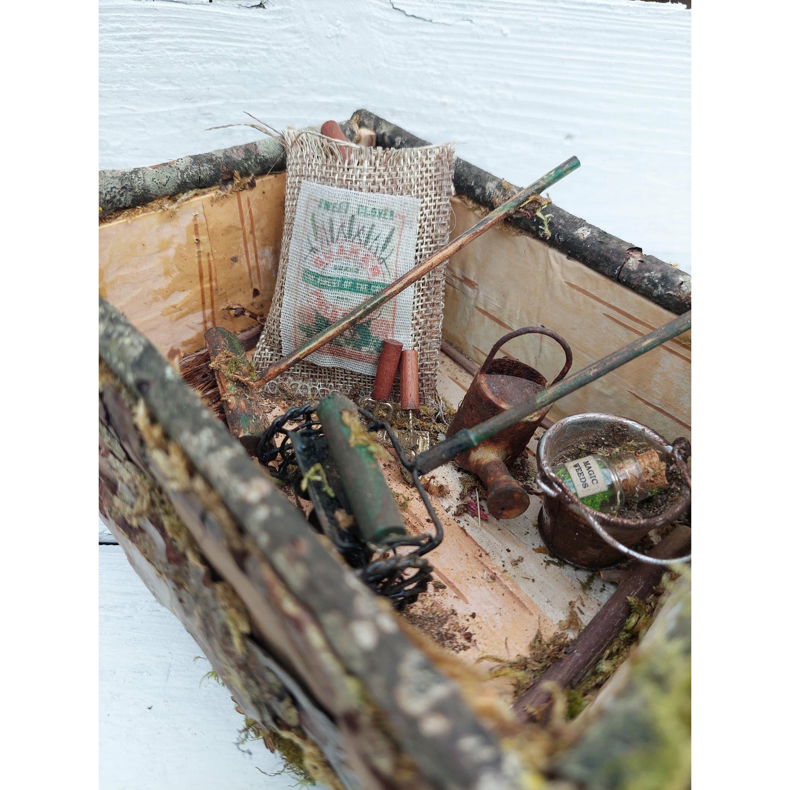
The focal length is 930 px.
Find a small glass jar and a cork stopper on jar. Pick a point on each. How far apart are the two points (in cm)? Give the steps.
Small glass jar: at (614, 479), depth: about 19.4 cm
Cork stopper on jar: at (642, 474), depth: about 19.6 cm
Gap across the image: about 0.6 cm
Depth gap = 19.6 - 19.4 = 0.2 cm
Straight-line distance = sqrt(gap across the image^2 + depth gap^2) = sqrt(0.6^2 + 0.2^2) = 0.6 cm
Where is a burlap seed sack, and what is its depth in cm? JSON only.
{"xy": [357, 262], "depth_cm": 23.5}
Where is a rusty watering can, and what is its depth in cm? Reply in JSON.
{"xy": [513, 438], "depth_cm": 21.1}
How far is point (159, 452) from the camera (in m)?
0.144
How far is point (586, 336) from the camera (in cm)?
22.5
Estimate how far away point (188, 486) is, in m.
0.141
